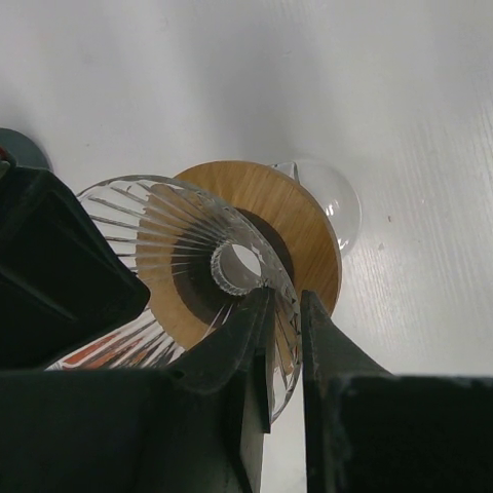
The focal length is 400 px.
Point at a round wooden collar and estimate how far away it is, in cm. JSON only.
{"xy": [271, 199], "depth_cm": 16.7}
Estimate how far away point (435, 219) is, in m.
0.294
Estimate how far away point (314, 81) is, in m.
0.292
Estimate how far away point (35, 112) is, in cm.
35.2
